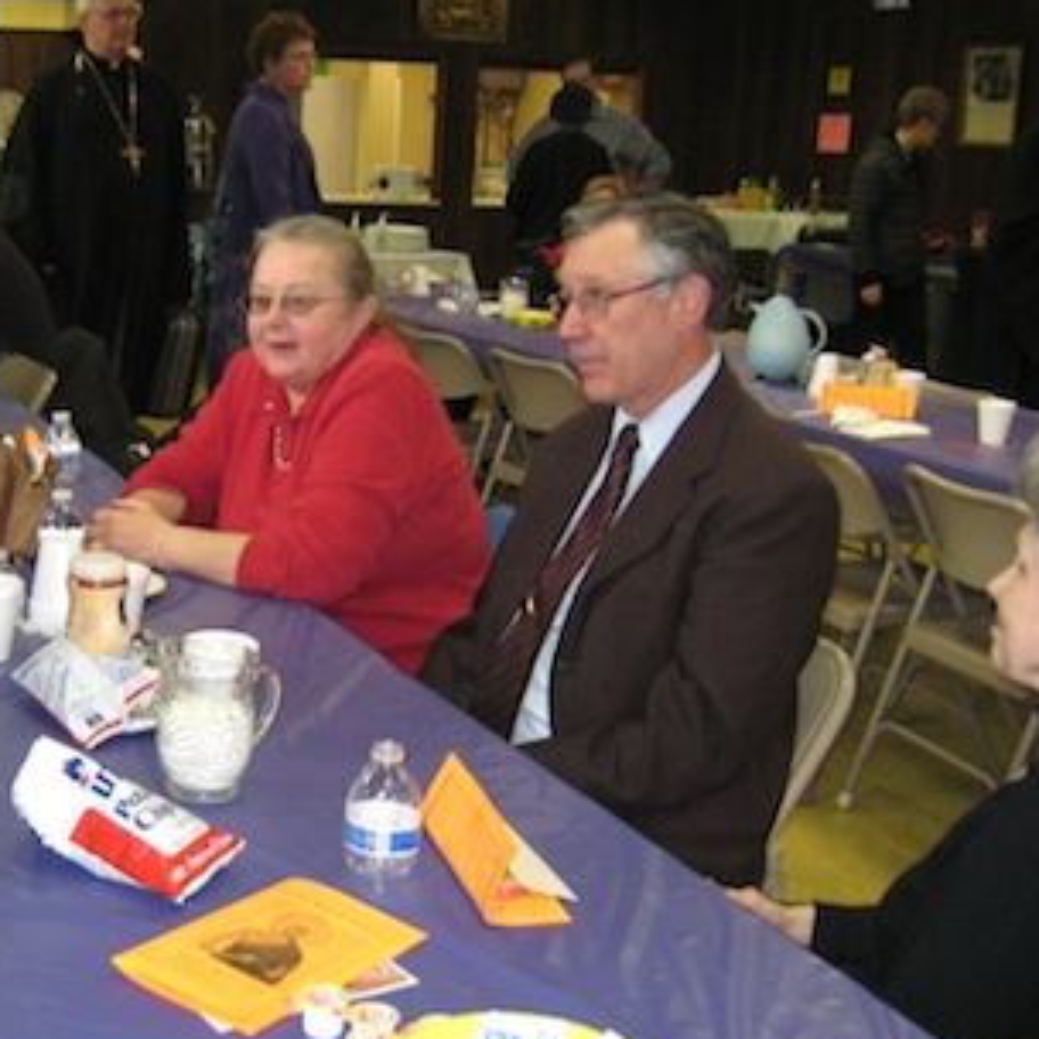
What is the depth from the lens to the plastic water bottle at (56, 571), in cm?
243.2
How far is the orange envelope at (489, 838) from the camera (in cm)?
163.5
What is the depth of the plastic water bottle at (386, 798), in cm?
168.0
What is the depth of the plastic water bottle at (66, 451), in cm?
358.8
